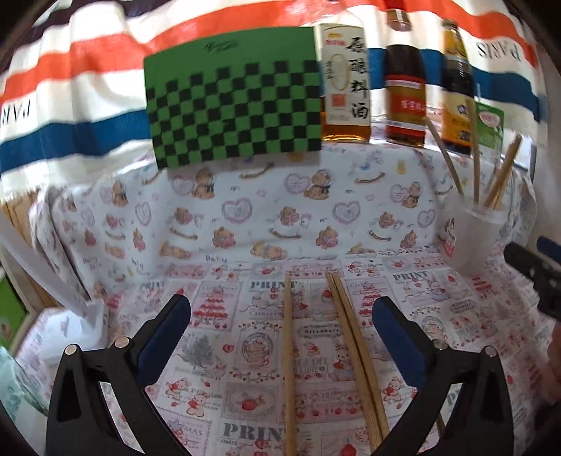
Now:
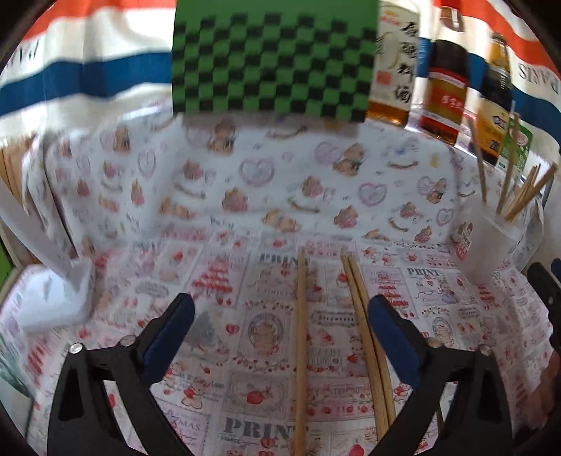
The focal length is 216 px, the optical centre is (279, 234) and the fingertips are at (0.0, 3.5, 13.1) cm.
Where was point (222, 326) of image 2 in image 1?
[219, 346]
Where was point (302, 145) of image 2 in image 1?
[272, 180]
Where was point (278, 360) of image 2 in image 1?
[269, 371]
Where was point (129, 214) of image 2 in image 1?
[134, 259]
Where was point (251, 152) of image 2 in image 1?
[229, 193]
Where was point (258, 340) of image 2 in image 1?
[250, 356]
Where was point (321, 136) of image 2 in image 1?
[288, 169]
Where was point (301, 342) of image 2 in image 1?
[288, 353]
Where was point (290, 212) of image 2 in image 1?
[274, 241]
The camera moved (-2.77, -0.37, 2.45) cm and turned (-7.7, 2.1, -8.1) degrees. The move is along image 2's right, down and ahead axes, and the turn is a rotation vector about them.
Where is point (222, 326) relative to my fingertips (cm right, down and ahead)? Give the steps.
Match in image 1: (219, 346)
Lens distortion: too large to triangulate
Estimated depth ~ 15.7 cm
Right of the camera ~ -4.6 cm
Down from the camera ~ 7.3 cm
Offset = (right, down, depth) - fingertips = (-4.6, 7.3, 15.7) - (0.0, 3.5, 13.1) = (-4.6, 3.8, 2.6) cm
Would closing now pinch that exact spot? no
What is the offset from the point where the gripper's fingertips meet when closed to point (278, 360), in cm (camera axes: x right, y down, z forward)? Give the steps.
Match in image 1: (269, 371)
Lens distortion: too large to triangulate
Estimated depth ~ 13.8 cm
Right of the camera ~ 0.0 cm
Down from the camera ~ 9.2 cm
Offset = (right, down, depth) - fingertips = (0.0, 9.2, 13.8) - (0.0, 3.5, 13.1) = (0.0, 5.7, 0.7) cm
Would closing now pinch that exact spot? no
